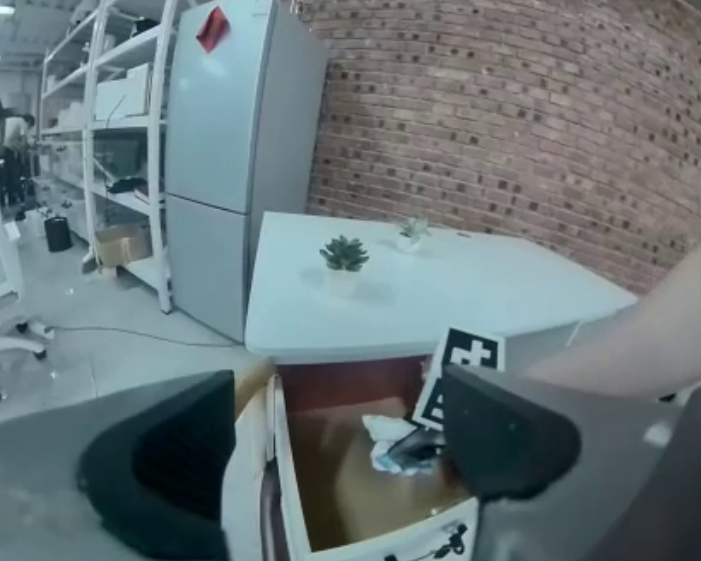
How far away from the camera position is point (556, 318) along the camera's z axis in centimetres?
45.7

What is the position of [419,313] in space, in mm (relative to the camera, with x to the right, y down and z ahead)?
(107, 53, 399)

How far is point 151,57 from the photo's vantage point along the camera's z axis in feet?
2.752

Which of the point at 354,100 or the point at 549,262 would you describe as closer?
the point at 549,262

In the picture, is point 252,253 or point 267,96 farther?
point 252,253

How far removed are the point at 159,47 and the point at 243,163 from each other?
0.701m

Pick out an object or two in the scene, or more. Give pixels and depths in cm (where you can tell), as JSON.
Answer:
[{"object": "grey cabinet", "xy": [235, 154], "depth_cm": 78.6}, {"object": "small potted plant", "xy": [341, 253], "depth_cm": 36.3}, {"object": "wad", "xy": [388, 442], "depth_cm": 31.1}, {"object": "dark handle", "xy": [436, 544]}]

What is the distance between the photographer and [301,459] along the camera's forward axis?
0.398 meters

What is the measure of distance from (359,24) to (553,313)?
1.439 metres

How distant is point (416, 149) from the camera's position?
1108 mm

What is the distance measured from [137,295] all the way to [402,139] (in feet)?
5.651

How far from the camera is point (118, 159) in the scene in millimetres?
1387

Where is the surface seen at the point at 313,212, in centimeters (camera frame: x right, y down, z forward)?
(-20.7, -38.0, 140.8)

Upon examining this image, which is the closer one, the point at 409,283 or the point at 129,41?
the point at 409,283

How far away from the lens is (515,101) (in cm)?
87.5

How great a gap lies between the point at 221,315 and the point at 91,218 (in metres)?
1.152

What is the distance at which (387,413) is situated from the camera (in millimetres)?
508

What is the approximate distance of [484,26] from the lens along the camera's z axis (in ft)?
2.482
